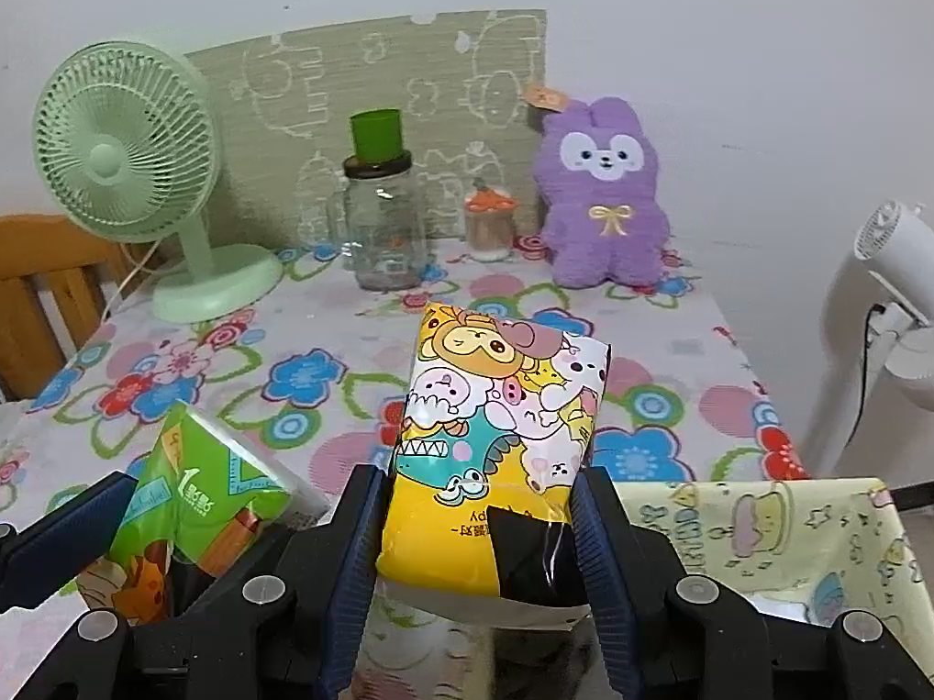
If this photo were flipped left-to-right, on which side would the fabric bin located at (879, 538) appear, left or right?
Left.

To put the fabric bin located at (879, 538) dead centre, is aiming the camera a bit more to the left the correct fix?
No.

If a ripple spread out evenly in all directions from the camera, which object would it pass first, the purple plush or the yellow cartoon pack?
The yellow cartoon pack.

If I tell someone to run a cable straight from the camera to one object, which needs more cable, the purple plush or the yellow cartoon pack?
The purple plush.

